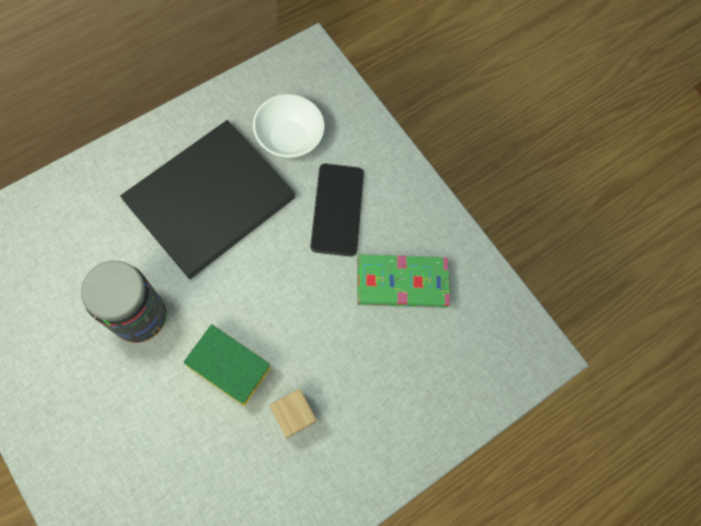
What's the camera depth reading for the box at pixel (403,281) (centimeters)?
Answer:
86.9 centimeters.
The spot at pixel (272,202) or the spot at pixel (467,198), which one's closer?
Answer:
The spot at pixel (272,202).
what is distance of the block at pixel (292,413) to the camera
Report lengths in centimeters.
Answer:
78.0 centimeters.
